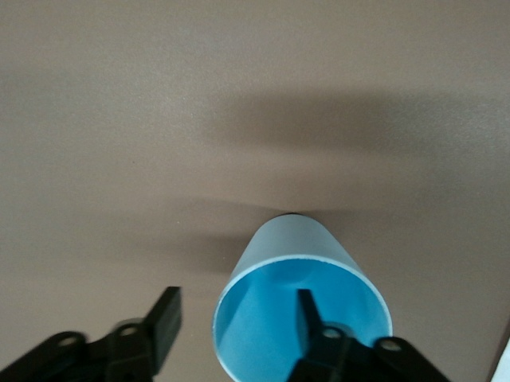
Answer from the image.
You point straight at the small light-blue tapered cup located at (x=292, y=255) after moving 25 mm right and 41 mm up.
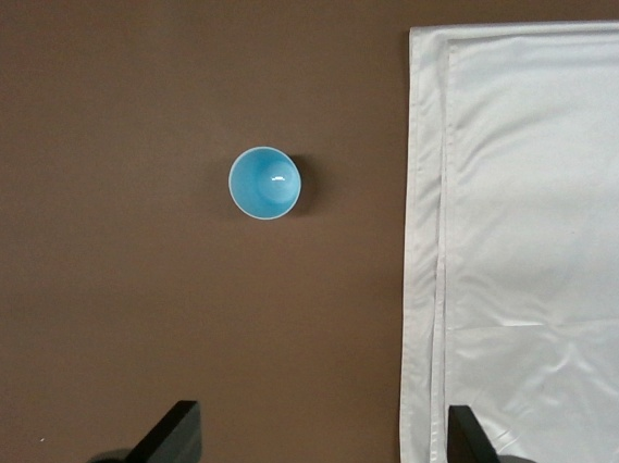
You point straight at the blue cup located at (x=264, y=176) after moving 98 mm left and 141 mm up.
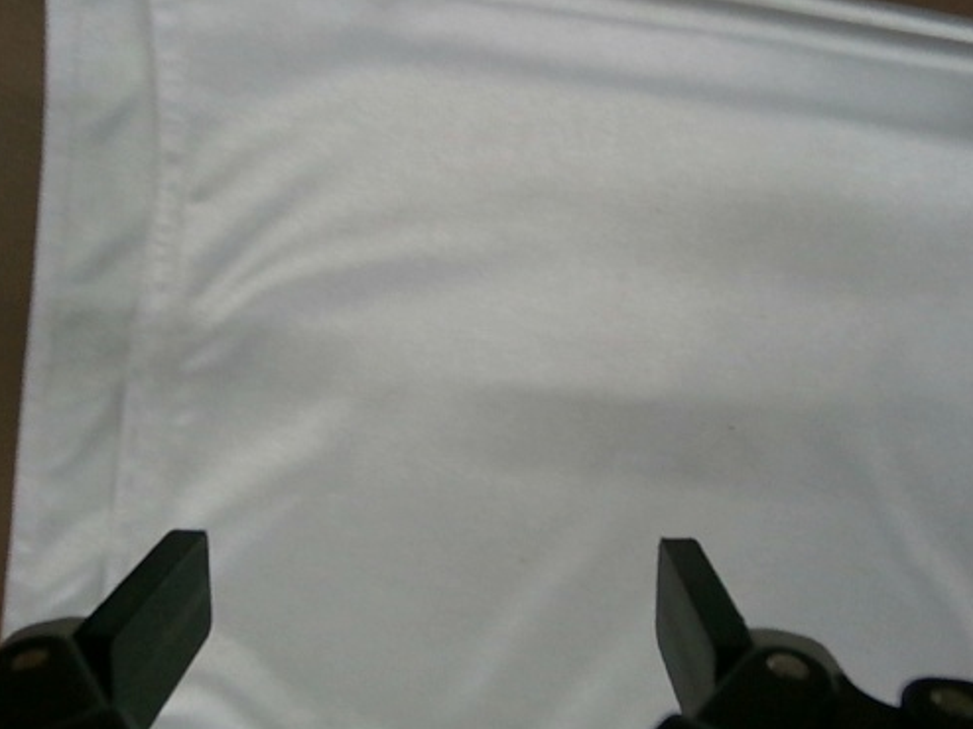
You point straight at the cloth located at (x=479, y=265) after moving 9 mm right and 58 mm up.
